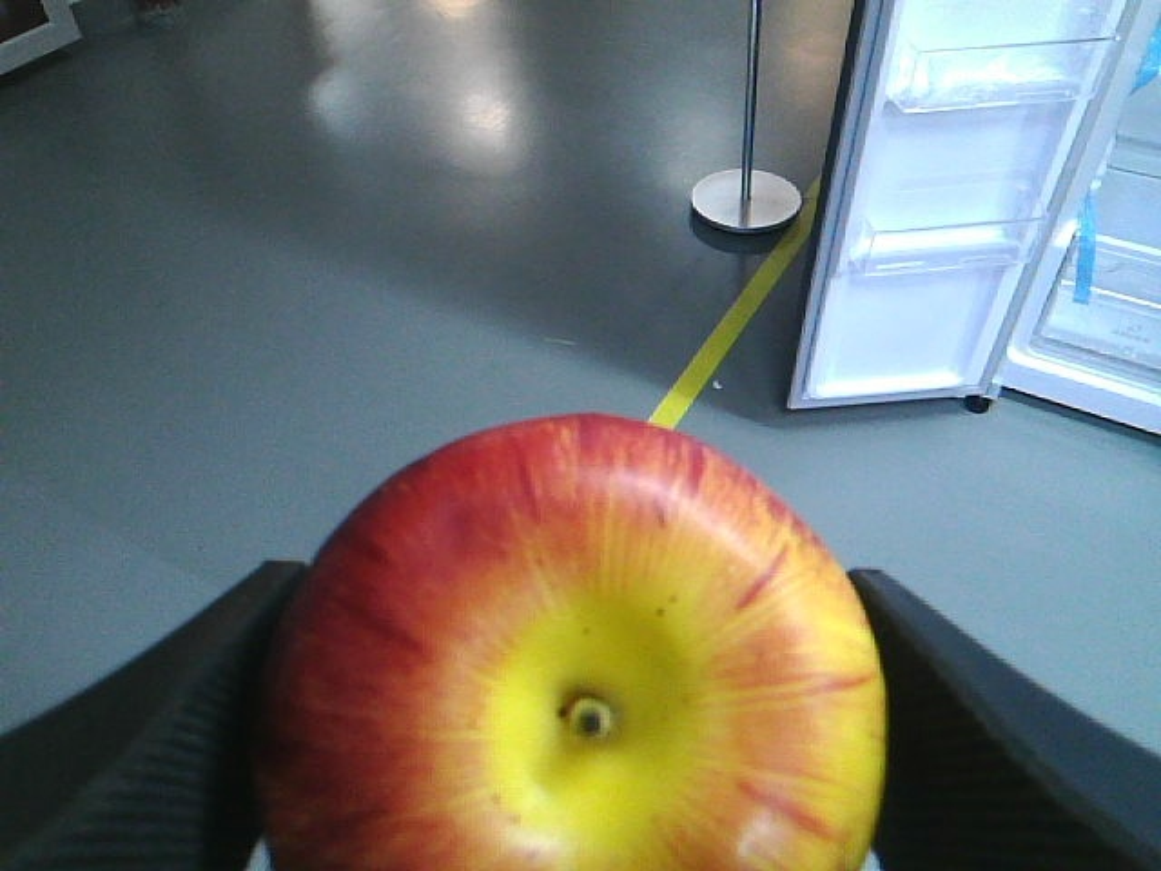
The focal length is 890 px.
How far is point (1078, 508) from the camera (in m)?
1.53
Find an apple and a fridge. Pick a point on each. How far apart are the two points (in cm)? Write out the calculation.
Apple: at (574, 652), depth: about 9.6 cm
Fridge: at (985, 258), depth: about 142.0 cm
Difference across the image: about 69.7 cm
Depth difference = 142.0 - 9.6 = 132.4 cm
Total distance = sqrt(difference across the image^2 + depth difference^2) = sqrt(69.7^2 + 132.4^2) = 149.6 cm
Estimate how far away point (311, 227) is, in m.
2.28
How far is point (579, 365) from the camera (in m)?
1.85
